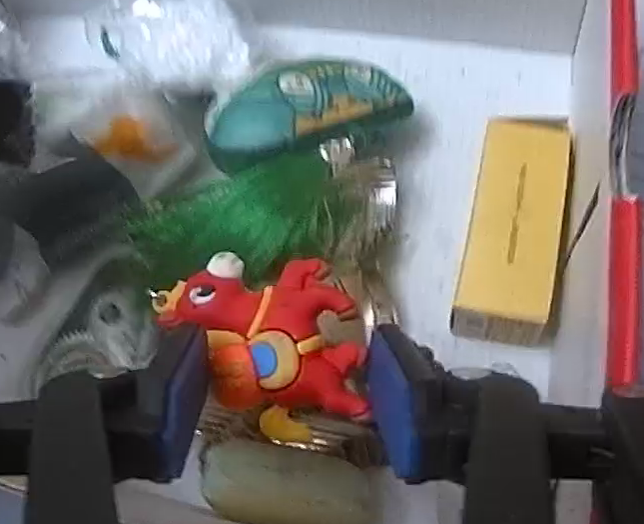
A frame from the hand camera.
Q: Does the spot at (334, 486) fall at a range of less than 20 inches from the camera?
a: No
b: Yes
A: b: Yes
Q: i need the depth for the spot at (454, 455)
a: 1.2 inches
b: 2.2 inches
c: 0.7 inches
d: 3.9 inches
A: d: 3.9 inches
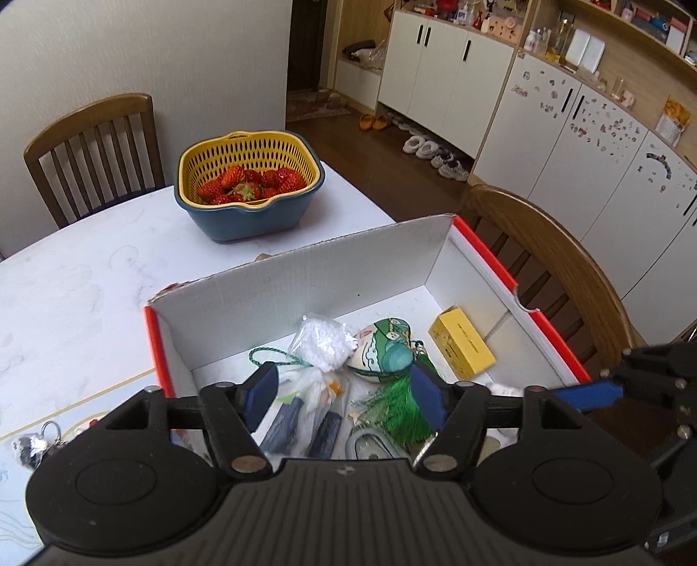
Q: Does the spot at (307, 308) fall at a range of less than 20 inches from the camera?
a: Yes
b: No
A: a: Yes
Q: i need the depth for the spot at (543, 74)
a: 97.4 inches
b: 10.1 inches
c: 21.6 inches
d: 45.8 inches
A: d: 45.8 inches
